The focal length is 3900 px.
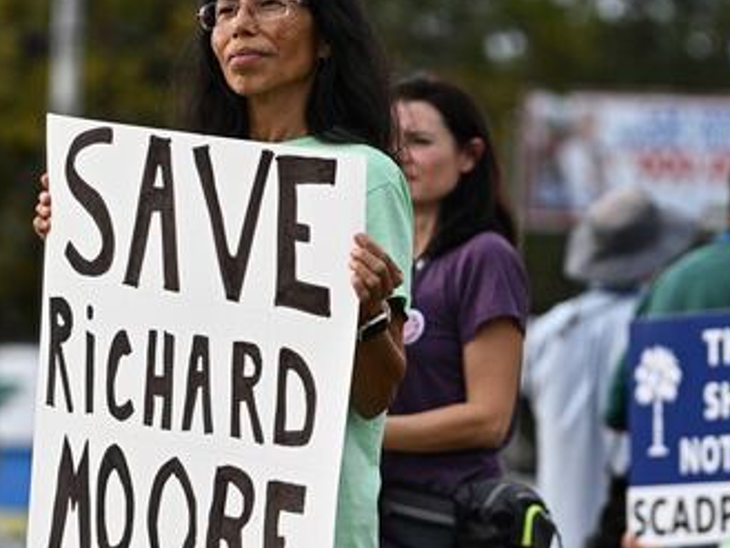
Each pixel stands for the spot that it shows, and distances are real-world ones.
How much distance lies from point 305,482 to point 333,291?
30cm

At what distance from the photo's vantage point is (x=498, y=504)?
755 centimetres

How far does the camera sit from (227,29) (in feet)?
20.4

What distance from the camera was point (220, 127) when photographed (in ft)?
20.9

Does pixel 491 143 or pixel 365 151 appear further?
pixel 491 143

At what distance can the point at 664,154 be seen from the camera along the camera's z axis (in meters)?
67.0

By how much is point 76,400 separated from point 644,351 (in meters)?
3.48

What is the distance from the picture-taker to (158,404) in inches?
243

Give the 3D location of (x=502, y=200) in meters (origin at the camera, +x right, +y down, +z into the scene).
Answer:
(0.29, -0.15, 8.21)

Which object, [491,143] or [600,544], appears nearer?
[491,143]

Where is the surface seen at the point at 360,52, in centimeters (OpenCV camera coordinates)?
(-1, -36, 626)

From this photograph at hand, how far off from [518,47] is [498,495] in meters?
43.9

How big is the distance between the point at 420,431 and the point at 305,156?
1666mm

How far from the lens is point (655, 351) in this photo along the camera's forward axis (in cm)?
958

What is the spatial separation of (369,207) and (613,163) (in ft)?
201

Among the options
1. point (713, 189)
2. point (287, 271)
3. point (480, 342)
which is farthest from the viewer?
point (713, 189)

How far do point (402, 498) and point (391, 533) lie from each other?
8 centimetres

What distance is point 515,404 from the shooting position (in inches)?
304

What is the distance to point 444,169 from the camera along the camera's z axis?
8.18m

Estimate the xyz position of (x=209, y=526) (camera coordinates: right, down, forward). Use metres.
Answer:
(-0.24, 0.40, 6.08)

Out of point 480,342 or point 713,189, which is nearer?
point 480,342

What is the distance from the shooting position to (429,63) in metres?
48.2

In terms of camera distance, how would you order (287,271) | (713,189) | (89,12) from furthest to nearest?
(713,189), (89,12), (287,271)
